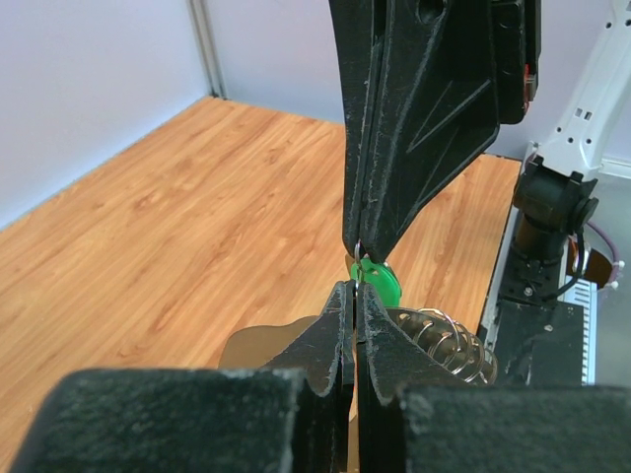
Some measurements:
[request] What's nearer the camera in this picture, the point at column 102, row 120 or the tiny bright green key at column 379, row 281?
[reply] the tiny bright green key at column 379, row 281
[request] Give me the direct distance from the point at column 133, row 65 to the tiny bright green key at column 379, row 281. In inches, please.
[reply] 34.1 in
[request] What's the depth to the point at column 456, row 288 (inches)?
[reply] 21.3 in
